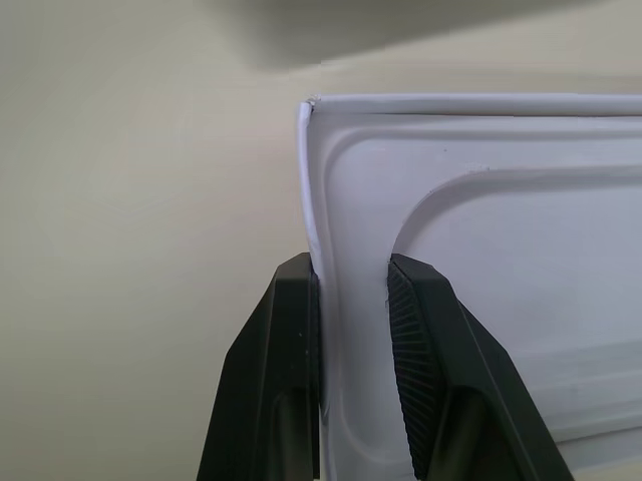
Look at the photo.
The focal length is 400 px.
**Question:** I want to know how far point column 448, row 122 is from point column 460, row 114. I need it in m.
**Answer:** 0.004 m.

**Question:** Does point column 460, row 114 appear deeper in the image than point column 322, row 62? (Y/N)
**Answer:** N.

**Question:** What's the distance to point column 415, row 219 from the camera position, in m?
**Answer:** 0.104 m.

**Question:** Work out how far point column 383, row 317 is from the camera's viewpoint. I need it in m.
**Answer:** 0.095 m.

